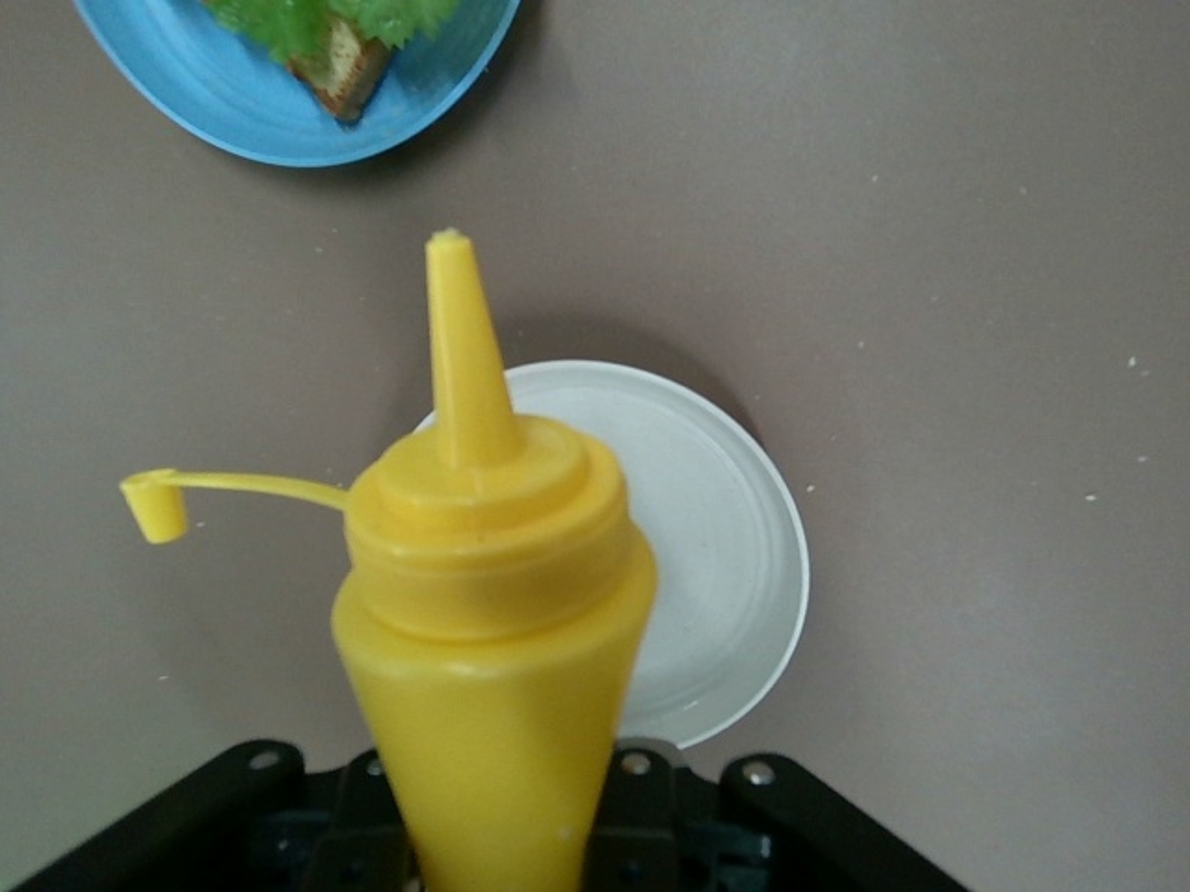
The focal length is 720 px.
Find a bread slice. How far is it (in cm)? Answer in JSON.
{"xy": [344, 78], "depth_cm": 29.2}
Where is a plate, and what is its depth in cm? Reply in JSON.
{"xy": [713, 502], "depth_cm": 32.3}
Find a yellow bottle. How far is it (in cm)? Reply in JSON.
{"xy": [493, 604], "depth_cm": 9.8}
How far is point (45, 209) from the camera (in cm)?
35.5
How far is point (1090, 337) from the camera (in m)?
0.284
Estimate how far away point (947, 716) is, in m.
0.339
